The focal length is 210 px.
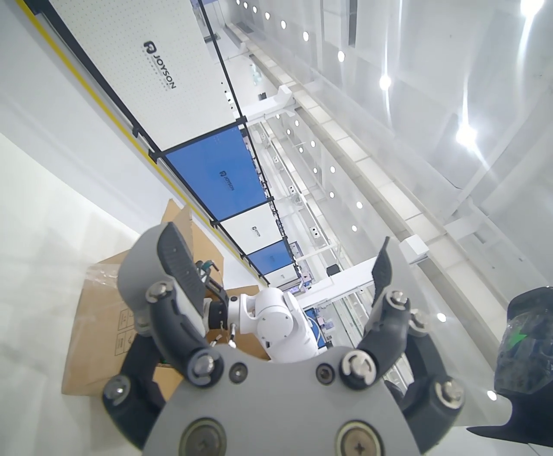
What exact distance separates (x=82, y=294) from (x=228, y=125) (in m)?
2.44

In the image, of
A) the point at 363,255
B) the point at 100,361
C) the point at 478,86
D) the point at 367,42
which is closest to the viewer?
the point at 100,361

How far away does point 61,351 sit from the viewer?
30.3cm

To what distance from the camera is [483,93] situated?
357.9 centimetres

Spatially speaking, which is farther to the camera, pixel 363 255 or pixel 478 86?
pixel 363 255

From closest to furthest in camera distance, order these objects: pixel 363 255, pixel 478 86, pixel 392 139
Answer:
pixel 478 86 < pixel 392 139 < pixel 363 255

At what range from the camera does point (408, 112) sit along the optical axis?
5176 millimetres

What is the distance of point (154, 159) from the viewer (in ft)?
7.86

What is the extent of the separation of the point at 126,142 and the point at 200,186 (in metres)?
1.08

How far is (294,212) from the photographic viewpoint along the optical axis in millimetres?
7681

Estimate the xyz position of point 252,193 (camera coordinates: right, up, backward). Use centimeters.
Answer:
(-48.4, 57.1, -338.5)

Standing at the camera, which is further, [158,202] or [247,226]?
[247,226]

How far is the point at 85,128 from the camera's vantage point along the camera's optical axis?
1.44 m

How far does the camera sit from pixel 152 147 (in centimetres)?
229.4

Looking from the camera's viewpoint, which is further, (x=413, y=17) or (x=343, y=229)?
(x=343, y=229)

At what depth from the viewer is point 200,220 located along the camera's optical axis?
123.52 inches

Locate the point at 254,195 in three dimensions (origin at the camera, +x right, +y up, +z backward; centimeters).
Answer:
(-45.4, 54.2, -342.8)

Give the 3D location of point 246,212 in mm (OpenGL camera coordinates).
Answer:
(-633, 282, -3680)

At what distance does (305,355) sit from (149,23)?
2.48 m

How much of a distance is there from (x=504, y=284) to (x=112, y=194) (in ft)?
26.72

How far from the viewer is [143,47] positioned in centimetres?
162.6

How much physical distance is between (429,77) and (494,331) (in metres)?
6.38

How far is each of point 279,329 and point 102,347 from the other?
298 millimetres
